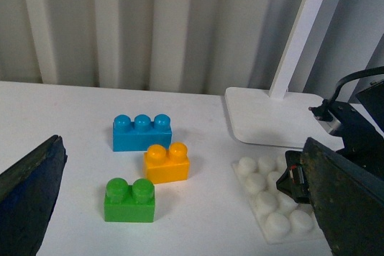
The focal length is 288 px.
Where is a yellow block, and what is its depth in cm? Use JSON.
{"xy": [167, 162], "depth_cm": 41.6}
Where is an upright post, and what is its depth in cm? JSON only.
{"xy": [299, 24], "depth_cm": 51.1}
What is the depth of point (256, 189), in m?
0.41
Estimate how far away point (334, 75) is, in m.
0.67
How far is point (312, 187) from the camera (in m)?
0.09
